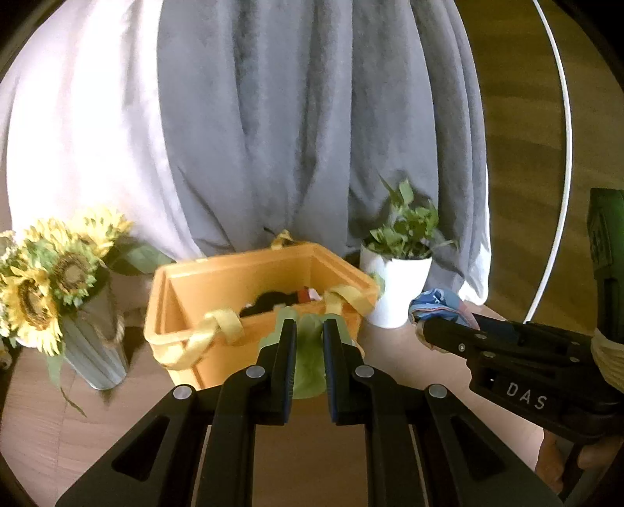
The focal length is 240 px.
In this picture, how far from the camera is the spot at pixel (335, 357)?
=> Around 8.5 centimeters.
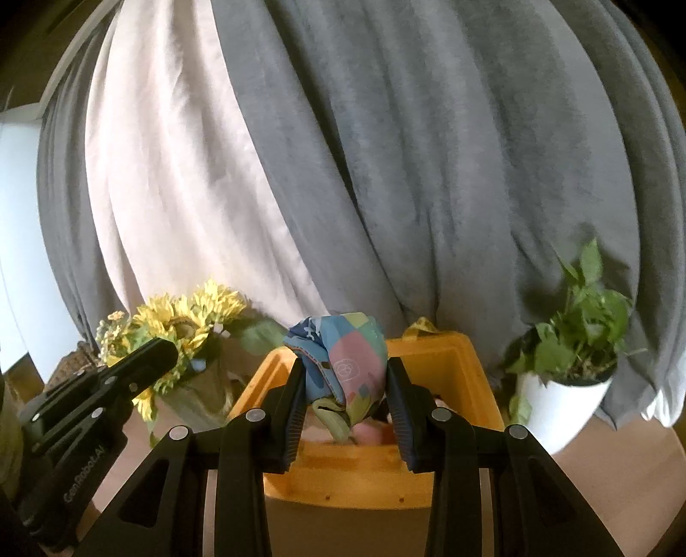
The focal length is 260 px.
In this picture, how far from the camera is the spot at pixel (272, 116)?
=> Around 28.8 centimeters.
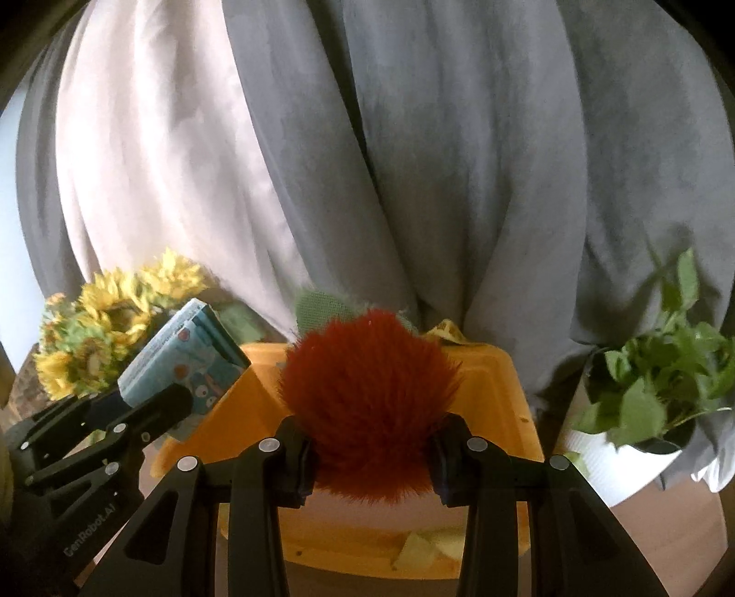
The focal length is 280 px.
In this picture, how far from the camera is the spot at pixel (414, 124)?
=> Around 19.0 centimeters.
